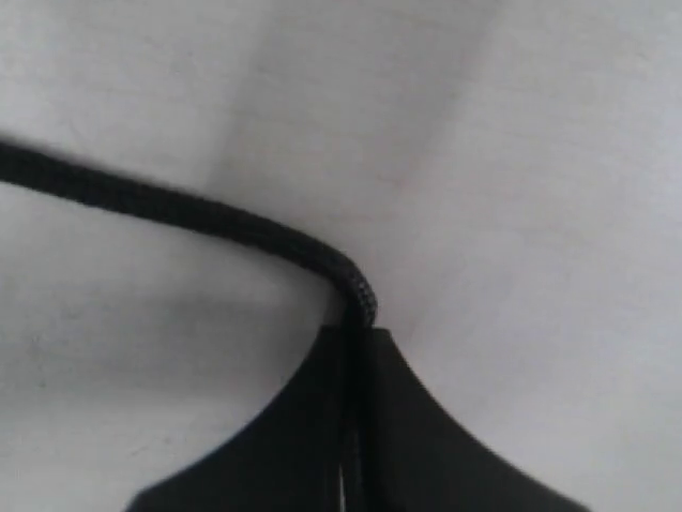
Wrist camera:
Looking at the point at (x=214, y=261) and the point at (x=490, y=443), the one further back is the point at (x=490, y=443).
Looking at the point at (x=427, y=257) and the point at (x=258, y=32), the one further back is the point at (x=427, y=257).
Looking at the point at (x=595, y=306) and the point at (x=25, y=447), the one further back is the point at (x=595, y=306).
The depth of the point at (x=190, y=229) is 0.101 meters.
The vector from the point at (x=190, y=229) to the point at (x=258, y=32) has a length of 0.038 meters.
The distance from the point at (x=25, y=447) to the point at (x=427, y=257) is 0.098 meters.
